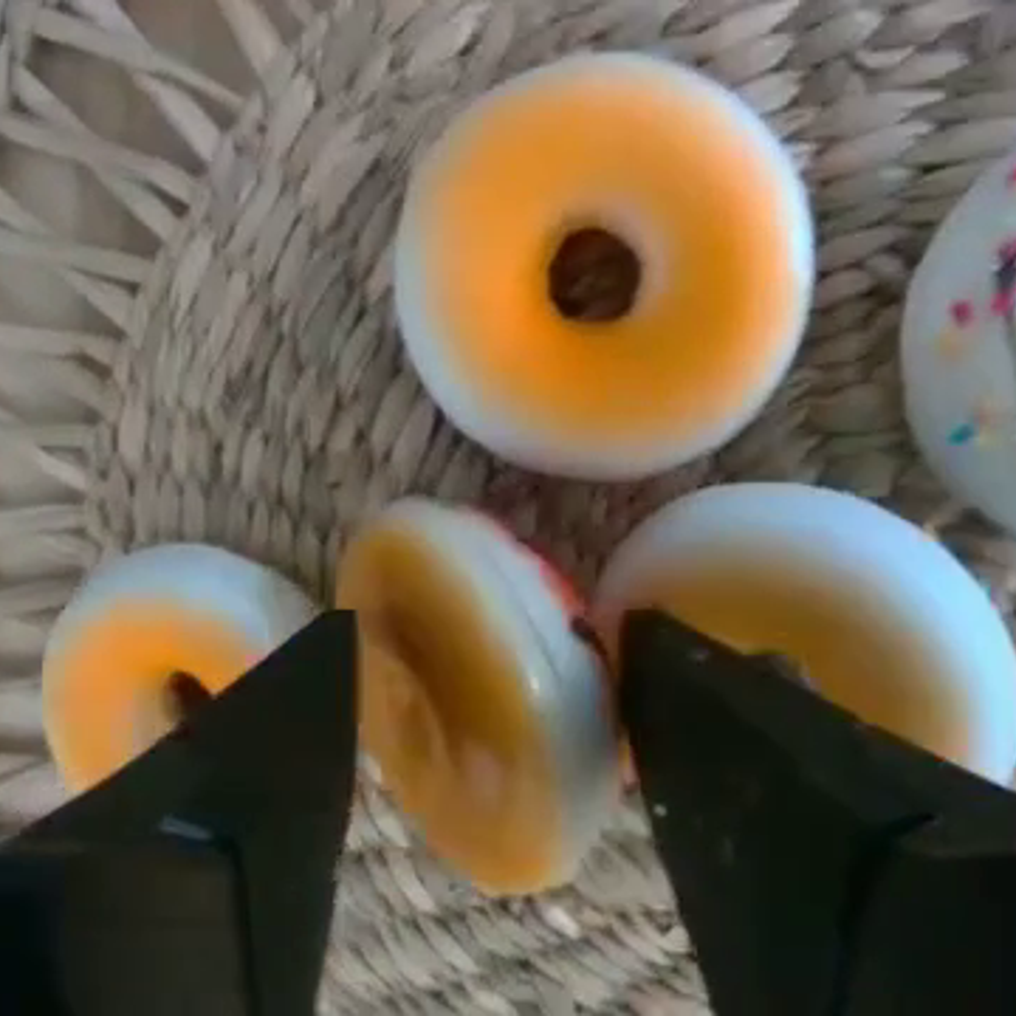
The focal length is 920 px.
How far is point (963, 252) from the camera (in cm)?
9.7
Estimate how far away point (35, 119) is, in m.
0.137
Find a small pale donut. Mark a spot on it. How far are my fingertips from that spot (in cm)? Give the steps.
Where the fingertips would meet: pixel (511, 657), depth: about 10.9 cm
Small pale donut: pixel (486, 706), depth: about 10.3 cm
Ahead = object depth - fingertip depth = 10.3 - 10.9 = -0.6 cm
Right of the fingertips: about -0.3 cm
Down from the fingertips: about 0.5 cm
Straight-line distance = sqrt(ahead^2 + right^2 + down^2) = sqrt((-0.6)^2 + (-0.3)^2 + 0.5^2) = 0.8 cm
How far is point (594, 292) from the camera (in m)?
0.109
